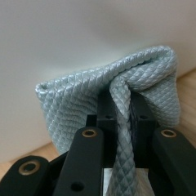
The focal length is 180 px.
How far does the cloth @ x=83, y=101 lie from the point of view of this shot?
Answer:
roughly 9.6 centimeters
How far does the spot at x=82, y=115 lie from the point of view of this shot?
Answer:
roughly 9.9 centimeters
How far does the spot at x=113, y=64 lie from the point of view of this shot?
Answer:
roughly 9.3 centimeters
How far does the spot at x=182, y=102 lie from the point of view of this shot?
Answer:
roughly 13.3 centimeters
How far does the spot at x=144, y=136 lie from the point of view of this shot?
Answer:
roughly 7.7 centimeters
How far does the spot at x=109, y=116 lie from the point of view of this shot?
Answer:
roughly 8.0 centimeters
